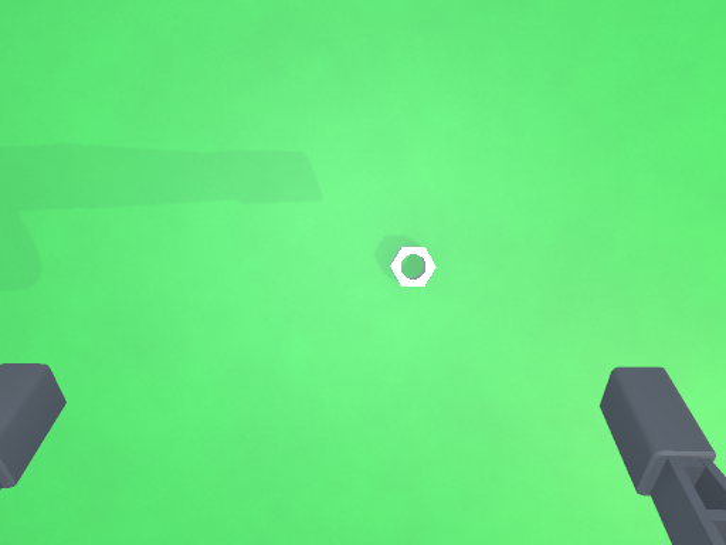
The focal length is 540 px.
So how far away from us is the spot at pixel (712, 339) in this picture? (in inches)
7.4

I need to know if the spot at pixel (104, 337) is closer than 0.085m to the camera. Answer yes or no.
No

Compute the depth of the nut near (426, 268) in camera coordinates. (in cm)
17.7

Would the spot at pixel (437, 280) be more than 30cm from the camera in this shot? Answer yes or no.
No

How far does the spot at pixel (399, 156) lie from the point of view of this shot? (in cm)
18.1

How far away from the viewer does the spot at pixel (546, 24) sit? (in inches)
7.0

